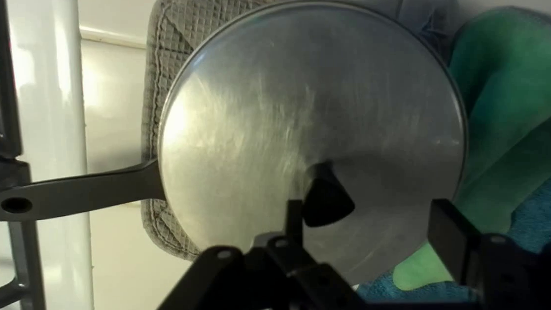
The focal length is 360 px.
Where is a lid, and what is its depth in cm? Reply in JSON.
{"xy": [252, 119], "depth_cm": 17.1}
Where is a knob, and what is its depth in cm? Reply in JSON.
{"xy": [327, 203], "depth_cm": 15.5}
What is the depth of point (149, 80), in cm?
23.1
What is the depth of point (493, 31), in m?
0.218
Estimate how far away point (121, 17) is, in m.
0.222
